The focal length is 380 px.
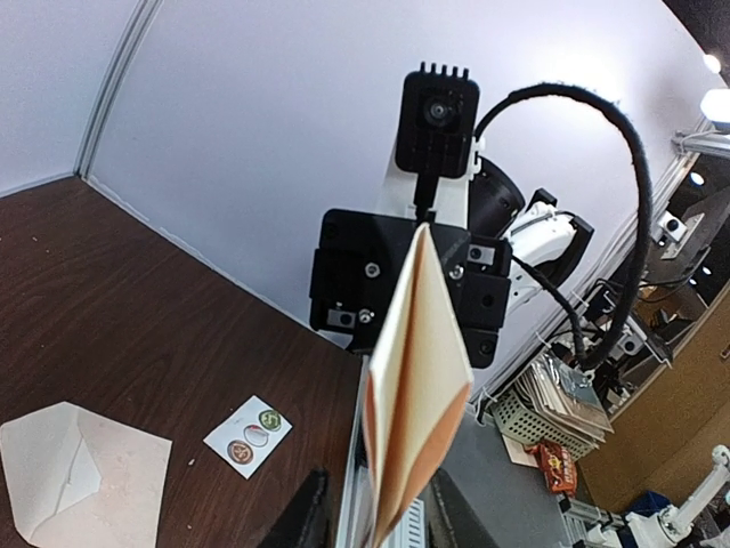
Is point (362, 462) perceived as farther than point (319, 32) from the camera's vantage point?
No

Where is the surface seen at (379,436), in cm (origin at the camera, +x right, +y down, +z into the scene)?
(0.1, 2.8, 6.7)

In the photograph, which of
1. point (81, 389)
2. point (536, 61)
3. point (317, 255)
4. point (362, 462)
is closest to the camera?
point (317, 255)

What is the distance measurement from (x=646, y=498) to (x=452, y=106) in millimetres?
2750

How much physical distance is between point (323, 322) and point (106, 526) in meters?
0.289

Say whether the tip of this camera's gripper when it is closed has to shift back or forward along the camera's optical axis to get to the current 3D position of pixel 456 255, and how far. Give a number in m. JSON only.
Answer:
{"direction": "forward", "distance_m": 0.054}

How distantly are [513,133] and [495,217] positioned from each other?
0.432 metres

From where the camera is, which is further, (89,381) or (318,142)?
(318,142)

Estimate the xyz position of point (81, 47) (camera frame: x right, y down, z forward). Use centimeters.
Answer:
(-51.1, -41.4, 44.3)

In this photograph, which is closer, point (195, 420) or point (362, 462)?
point (195, 420)

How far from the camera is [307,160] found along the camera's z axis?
63.6cm

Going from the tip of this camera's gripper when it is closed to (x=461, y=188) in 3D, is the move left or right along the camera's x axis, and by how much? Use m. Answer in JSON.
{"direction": "right", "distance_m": 0.041}

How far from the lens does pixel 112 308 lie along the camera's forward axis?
0.440 metres

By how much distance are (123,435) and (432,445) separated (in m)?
0.396

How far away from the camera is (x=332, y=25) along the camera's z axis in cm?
54.5

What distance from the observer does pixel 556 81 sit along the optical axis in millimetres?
551

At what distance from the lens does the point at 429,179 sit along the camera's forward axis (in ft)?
0.590

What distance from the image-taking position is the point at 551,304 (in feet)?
2.339

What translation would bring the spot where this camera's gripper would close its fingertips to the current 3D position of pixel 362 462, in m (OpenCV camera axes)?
(-0.020, 0.194, 0.406)

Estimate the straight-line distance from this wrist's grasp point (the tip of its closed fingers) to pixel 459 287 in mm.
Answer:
102

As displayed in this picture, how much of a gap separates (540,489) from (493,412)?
0.680 feet

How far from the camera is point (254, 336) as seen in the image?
58.7 cm

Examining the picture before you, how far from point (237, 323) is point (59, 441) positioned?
34.4cm

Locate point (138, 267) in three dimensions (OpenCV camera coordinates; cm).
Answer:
(-37.8, -2.9, 53.4)

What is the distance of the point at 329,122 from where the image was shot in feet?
2.000

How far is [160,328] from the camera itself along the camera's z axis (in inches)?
18.64

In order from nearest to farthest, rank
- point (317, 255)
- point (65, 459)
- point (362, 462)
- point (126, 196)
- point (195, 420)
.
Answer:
point (317, 255) < point (65, 459) < point (195, 420) < point (362, 462) < point (126, 196)
